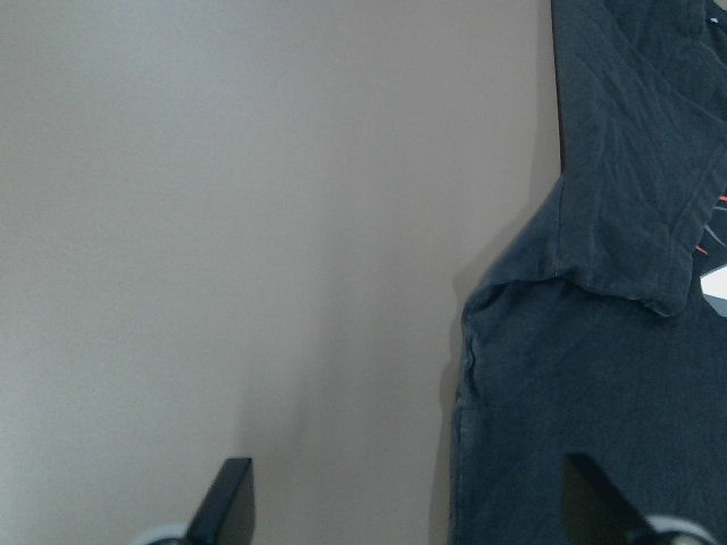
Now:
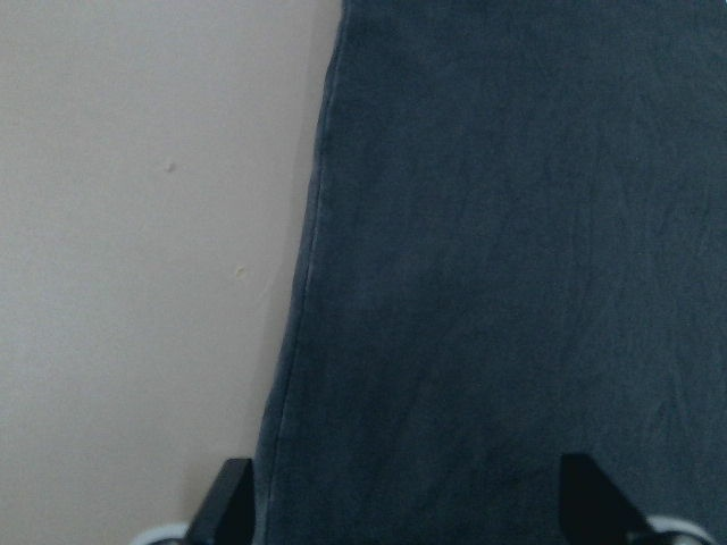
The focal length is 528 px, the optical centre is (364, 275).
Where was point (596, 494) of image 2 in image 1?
on the gripper
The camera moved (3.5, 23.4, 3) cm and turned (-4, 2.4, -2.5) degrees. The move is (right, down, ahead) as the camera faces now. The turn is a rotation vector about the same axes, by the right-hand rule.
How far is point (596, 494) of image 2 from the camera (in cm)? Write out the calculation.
Same point in image 1: it moves with the camera, so can't triangulate
Estimated depth ≈ 12.6 cm
